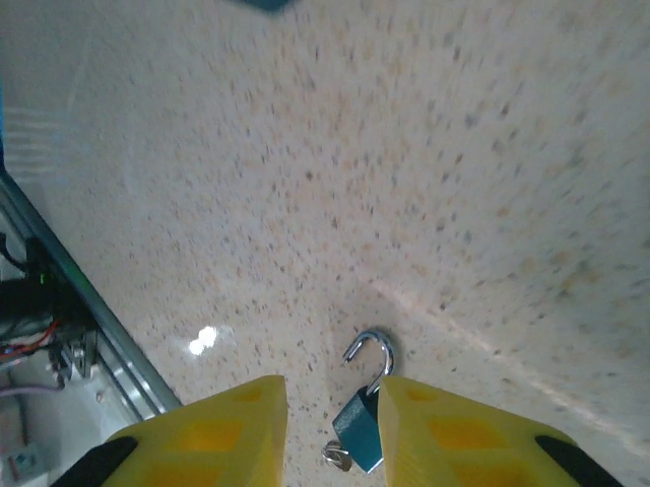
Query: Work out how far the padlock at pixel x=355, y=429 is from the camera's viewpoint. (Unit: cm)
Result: 15.5
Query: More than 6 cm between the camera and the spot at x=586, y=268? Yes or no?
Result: Yes
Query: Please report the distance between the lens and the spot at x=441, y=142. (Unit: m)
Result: 0.129
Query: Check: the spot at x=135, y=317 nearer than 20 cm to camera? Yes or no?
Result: No
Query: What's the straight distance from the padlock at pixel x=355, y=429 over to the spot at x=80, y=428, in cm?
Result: 44.8
